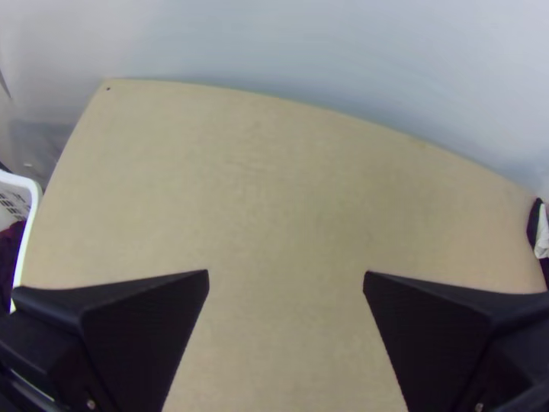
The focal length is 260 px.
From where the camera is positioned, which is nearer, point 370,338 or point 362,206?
point 370,338

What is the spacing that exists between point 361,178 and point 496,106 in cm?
33.9

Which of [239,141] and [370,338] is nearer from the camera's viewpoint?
[370,338]

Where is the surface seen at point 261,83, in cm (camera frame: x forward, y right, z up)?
(40.4, -2.2, 20.3)

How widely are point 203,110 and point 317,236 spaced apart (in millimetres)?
254

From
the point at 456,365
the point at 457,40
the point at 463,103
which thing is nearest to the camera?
the point at 456,365

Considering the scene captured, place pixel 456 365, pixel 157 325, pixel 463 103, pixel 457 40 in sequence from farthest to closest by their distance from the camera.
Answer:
pixel 463 103
pixel 457 40
pixel 157 325
pixel 456 365

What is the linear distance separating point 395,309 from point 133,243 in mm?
301

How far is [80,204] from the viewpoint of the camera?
0.292 meters

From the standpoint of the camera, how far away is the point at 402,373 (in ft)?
0.226

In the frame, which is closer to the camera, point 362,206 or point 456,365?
point 456,365

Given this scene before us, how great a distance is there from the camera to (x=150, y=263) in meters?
0.285

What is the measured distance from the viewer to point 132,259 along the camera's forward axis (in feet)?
0.925

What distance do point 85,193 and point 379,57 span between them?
1.550ft

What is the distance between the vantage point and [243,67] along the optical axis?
1.236ft

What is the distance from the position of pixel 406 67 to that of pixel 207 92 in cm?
32.5

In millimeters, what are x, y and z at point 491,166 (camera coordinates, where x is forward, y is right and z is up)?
(512, 568, 107)

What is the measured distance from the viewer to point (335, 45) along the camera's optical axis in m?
0.327

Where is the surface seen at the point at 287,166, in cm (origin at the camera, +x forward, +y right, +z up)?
(36.4, 1.8, 5.5)

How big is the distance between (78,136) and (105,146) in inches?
2.76

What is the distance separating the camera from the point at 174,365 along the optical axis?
0.075m

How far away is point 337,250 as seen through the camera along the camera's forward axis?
0.329 m

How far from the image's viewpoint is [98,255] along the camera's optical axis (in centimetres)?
27.5
